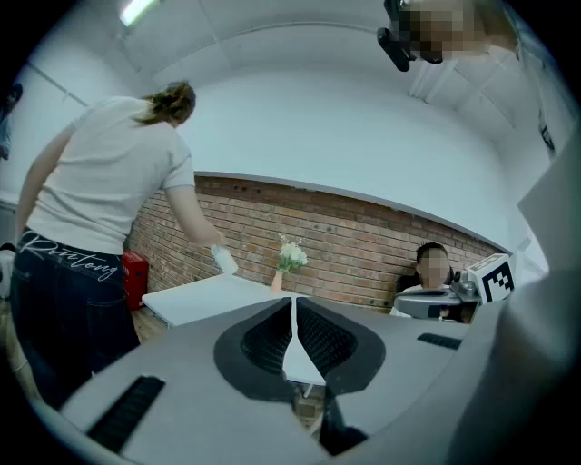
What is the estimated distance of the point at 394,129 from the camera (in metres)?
0.701

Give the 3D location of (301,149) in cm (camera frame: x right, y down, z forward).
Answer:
(6.8, -51.4, 78.5)

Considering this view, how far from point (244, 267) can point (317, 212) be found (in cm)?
60.7

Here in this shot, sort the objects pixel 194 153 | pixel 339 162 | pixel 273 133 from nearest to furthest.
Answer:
pixel 339 162 → pixel 273 133 → pixel 194 153

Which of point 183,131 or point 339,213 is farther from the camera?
point 183,131

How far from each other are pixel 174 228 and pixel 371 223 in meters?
1.558

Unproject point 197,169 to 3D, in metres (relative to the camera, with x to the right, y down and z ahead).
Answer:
(-0.715, -0.473, 0.877)

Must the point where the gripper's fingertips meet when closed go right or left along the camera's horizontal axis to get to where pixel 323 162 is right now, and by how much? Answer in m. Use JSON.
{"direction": "right", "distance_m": 0.187}

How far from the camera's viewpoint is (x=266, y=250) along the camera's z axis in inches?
34.62

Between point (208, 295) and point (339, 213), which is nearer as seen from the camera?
point (208, 295)

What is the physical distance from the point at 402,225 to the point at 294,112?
1.122 meters

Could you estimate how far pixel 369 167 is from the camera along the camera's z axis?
719 mm

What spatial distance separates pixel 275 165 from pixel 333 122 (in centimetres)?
51.9

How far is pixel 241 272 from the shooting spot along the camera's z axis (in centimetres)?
87.8

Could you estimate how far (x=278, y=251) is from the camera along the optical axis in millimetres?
870

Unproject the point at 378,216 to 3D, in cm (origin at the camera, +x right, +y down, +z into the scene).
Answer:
(57.9, -9.7, 82.2)

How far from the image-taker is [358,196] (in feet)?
2.548

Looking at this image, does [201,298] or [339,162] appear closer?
[201,298]

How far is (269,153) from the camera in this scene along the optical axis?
81.1 cm

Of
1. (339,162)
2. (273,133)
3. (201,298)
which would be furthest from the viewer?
(273,133)

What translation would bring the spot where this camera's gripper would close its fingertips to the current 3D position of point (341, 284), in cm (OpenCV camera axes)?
(30.9, 28.2, 68.7)

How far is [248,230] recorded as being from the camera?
2.991 feet

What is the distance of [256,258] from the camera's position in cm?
87.9

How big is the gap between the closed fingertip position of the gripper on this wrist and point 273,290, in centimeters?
72.5

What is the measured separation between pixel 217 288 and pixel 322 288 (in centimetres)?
60.5

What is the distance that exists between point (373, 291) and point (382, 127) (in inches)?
44.24

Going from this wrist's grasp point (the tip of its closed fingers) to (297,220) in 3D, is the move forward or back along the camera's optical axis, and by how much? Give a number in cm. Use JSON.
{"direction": "forward", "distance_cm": 77.3}
